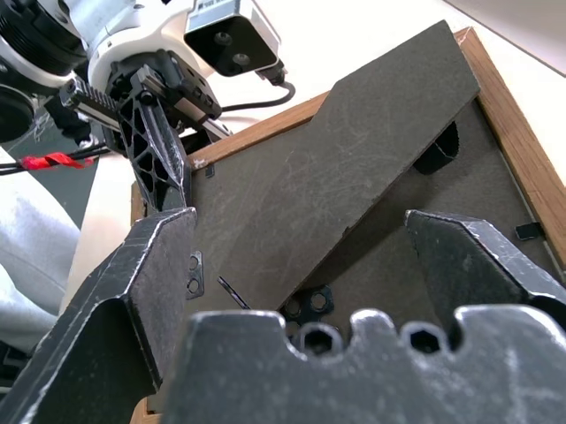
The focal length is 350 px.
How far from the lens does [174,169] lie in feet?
0.513

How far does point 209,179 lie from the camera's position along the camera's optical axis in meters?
0.177

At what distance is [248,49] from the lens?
0.171 m

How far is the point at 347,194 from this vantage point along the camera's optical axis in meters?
0.134

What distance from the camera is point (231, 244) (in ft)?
0.533

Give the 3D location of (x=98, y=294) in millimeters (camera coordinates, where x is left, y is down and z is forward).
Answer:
(31, 14, 59)

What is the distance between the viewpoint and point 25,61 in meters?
0.225

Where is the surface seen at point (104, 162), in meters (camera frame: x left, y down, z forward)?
(0.209, -0.058, 0.417)

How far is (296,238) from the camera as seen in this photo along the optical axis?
13.9 centimetres

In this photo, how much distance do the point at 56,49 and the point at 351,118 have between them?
8.05 inches

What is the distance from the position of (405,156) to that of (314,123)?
0.137 ft

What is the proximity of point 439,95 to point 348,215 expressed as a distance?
55 mm

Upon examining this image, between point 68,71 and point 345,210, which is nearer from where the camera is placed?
point 345,210

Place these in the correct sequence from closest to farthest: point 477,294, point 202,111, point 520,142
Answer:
point 477,294
point 520,142
point 202,111

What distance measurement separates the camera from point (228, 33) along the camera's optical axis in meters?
0.162

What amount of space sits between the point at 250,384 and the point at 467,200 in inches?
4.89

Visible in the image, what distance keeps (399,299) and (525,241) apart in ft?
0.160

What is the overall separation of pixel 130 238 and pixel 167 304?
1.6 centimetres

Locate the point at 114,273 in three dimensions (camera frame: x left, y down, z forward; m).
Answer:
(0.030, 0.011, 0.063)

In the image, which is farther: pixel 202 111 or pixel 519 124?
pixel 202 111

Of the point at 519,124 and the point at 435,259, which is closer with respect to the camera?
the point at 435,259

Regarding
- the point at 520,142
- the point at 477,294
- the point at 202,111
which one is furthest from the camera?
the point at 202,111

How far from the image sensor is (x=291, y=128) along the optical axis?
0.170 metres
